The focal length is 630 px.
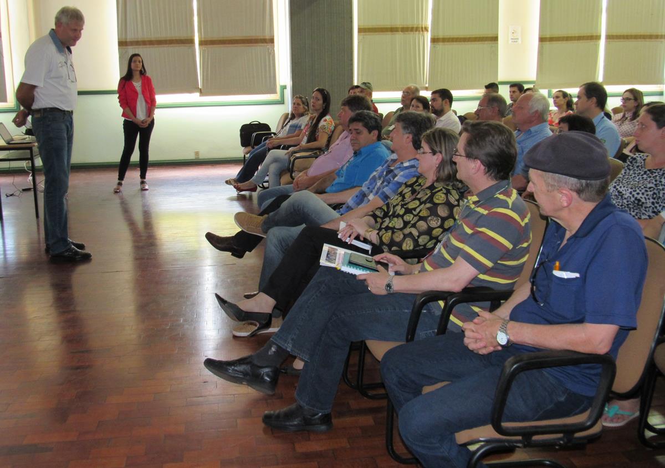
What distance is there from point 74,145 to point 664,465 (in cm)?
972

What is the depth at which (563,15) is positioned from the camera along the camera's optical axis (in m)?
10.7

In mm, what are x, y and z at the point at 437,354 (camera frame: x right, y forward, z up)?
(310, 1854, -354)

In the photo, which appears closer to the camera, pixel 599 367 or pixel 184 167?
pixel 599 367

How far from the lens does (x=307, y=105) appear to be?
7535mm

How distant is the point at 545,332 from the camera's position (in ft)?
5.30

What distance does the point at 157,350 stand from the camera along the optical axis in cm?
312

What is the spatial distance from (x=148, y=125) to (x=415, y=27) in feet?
16.1

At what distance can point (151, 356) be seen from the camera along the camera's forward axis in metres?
3.04

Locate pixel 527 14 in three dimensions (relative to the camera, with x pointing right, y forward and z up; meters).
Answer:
(3.34, 10.77, 3.76)

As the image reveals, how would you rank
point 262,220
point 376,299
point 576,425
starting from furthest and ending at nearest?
point 262,220 > point 376,299 > point 576,425

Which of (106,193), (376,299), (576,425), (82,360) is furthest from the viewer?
(106,193)

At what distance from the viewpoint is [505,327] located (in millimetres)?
1688

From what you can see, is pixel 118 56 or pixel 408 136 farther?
pixel 118 56

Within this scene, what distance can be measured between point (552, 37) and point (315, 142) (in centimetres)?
652

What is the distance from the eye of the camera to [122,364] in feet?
9.76

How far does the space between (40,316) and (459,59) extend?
8.78 metres

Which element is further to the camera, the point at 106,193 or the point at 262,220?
the point at 106,193

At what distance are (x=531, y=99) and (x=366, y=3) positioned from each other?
6.67 meters

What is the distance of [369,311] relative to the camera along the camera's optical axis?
85.6 inches

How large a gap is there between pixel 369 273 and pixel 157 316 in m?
1.73

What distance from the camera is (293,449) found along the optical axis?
2.26 m

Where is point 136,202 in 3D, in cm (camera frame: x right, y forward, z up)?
(-224, 718, 36)
